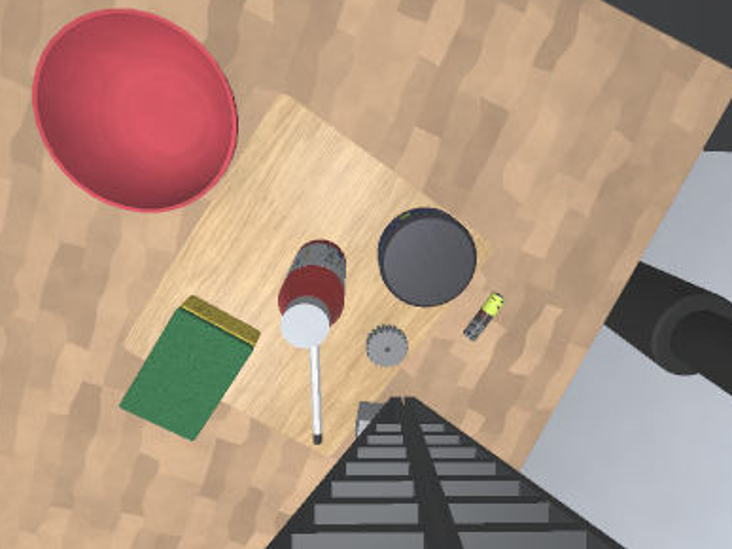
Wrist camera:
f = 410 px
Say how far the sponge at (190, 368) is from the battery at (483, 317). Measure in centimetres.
26.8
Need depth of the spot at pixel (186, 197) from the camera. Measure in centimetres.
32.0
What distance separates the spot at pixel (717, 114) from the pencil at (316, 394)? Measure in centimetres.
45.1
